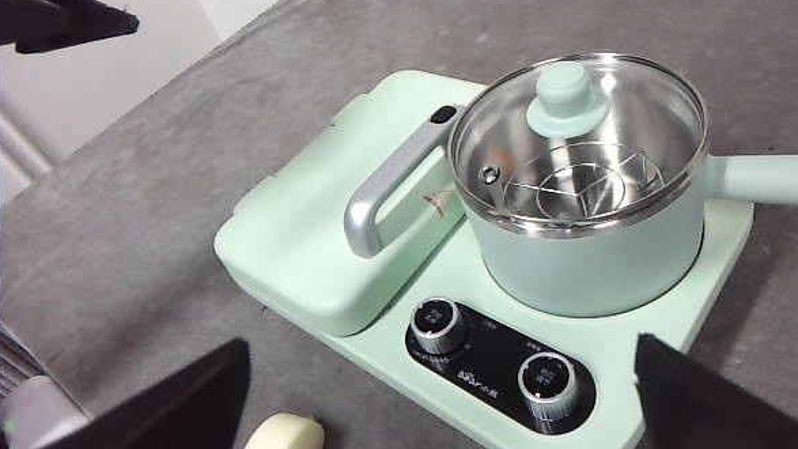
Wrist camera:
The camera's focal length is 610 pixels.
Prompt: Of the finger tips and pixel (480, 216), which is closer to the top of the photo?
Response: Pixel (480, 216) is closer to the top edge than the finger tips.

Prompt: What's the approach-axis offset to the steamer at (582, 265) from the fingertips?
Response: 0.211 m or so.

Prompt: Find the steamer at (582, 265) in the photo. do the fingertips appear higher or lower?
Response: In the photo, the fingertips appear lower than the steamer at (582, 265).

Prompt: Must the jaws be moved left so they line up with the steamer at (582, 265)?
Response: No

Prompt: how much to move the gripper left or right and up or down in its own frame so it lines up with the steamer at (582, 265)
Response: Move 0.080 m right and 0.085 m down.

